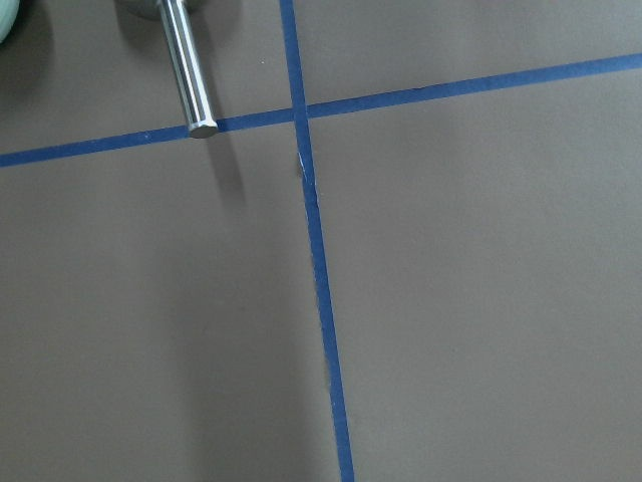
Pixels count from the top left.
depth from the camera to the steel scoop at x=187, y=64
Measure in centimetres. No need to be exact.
About 30 centimetres from the camera.
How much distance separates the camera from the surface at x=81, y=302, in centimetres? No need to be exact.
Its depth is about 35 centimetres.
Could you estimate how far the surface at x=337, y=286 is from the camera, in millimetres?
That's 339 millimetres.
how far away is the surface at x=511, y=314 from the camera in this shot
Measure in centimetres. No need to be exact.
Roughly 33 centimetres from the viewpoint.
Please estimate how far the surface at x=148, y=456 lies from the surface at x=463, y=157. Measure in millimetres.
Around 322 millimetres, point to point.
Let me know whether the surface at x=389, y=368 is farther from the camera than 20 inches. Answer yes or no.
No.
